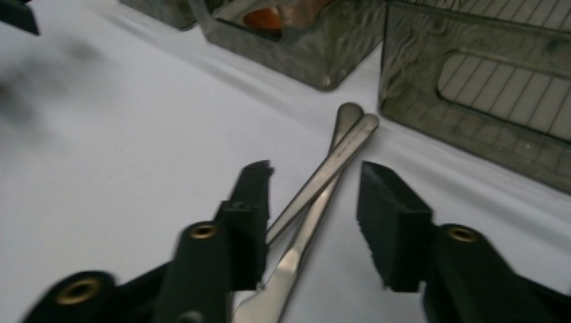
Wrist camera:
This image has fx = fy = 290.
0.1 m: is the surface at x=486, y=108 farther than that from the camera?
Yes

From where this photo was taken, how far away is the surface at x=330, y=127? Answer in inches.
7.6 in

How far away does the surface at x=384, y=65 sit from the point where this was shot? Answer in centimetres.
16.0 cm

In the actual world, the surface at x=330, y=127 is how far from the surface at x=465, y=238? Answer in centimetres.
13.3 cm

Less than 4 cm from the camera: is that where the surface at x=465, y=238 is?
No

